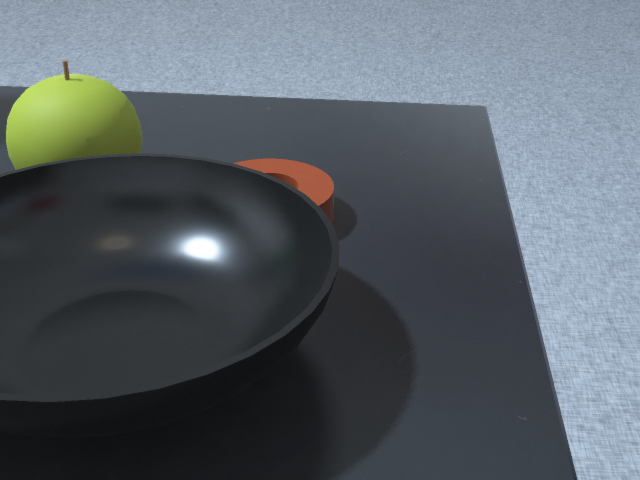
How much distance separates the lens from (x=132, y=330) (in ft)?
1.178

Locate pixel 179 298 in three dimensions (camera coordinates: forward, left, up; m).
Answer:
(0.381, 0.063, -0.026)

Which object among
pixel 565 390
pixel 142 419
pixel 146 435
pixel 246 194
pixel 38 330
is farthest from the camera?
pixel 565 390

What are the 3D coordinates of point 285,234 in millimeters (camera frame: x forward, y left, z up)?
(381, 15, 2)

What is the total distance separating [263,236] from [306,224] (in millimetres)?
29

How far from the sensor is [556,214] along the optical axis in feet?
7.421

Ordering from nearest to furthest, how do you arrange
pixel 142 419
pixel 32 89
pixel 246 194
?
pixel 142 419
pixel 246 194
pixel 32 89

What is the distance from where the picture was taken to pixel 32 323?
1.188ft

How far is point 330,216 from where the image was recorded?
44.5cm

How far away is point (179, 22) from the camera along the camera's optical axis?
3838 millimetres

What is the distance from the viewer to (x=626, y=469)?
4.758ft

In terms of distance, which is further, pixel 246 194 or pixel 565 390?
pixel 565 390

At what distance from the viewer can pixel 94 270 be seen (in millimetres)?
395

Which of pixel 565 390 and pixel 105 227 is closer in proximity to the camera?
pixel 105 227

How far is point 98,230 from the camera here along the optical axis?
1.331ft

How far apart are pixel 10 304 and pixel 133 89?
280.5cm

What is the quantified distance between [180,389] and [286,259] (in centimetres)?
11.9

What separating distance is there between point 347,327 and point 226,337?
53 mm

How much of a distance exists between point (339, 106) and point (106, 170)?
0.772 feet

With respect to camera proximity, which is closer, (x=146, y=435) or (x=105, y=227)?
(x=146, y=435)

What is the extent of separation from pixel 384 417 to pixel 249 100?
13.59 inches

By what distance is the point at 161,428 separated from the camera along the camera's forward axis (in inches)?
12.32

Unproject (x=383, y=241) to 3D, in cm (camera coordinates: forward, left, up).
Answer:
(43.6, -3.3, -0.1)
